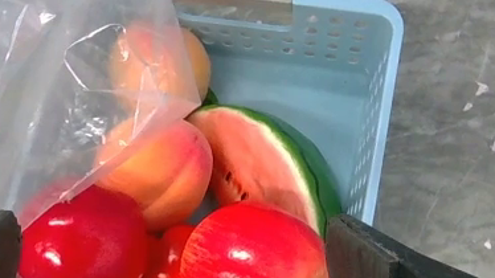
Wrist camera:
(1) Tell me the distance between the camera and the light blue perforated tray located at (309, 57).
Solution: 36.5 centimeters.
